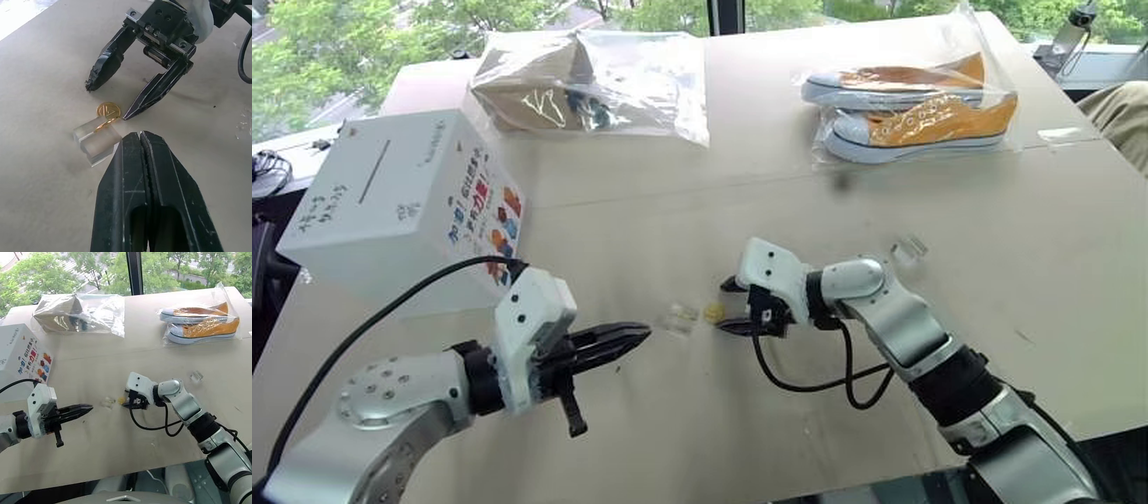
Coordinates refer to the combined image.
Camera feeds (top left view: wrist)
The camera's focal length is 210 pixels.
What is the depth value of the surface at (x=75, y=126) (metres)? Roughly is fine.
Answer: 0.18
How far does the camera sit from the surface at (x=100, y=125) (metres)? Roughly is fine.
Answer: 0.17
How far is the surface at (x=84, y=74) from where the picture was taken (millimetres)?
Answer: 217
